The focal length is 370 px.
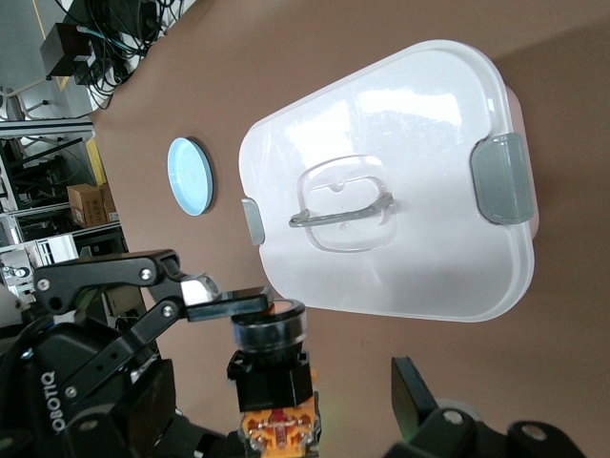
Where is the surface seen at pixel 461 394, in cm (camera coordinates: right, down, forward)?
(21.6, 22.9, 51.1)

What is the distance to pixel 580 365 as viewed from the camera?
398 millimetres

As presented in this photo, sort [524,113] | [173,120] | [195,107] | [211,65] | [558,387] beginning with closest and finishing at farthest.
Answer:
1. [524,113]
2. [558,387]
3. [211,65]
4. [195,107]
5. [173,120]

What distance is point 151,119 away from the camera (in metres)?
0.968

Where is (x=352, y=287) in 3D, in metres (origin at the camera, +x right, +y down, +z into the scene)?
(0.049, 0.062, 0.402)

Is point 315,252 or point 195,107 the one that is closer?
point 315,252

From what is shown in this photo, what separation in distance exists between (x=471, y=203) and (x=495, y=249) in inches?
1.56

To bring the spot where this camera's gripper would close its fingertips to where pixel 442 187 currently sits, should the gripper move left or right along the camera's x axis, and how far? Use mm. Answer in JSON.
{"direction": "right", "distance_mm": 122}

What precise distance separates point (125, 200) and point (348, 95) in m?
1.127

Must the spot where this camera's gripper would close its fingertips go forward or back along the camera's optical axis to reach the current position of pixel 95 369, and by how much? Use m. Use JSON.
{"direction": "forward", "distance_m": 0.040}

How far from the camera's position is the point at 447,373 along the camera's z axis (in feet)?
1.702

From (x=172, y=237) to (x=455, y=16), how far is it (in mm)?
883

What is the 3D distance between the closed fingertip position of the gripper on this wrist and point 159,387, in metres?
0.053

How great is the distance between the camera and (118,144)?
117.1 centimetres

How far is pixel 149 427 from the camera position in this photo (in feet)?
0.409

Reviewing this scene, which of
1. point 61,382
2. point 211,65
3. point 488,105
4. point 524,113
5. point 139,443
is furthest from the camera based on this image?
point 211,65

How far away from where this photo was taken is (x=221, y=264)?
2.922 ft

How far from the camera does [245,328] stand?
0.685 feet

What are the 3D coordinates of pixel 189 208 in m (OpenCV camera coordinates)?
(-0.287, -0.053, 0.896)

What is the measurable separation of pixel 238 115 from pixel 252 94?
0.058m

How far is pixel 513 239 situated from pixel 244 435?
0.228 metres

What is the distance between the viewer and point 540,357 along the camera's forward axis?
1.394 feet

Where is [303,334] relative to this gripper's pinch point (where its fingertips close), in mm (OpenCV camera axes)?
(9, 1, 51)

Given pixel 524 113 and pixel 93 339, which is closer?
pixel 93 339

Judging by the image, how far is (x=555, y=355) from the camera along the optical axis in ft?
1.357

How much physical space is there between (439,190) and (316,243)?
0.161 m

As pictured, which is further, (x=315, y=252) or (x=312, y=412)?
(x=315, y=252)
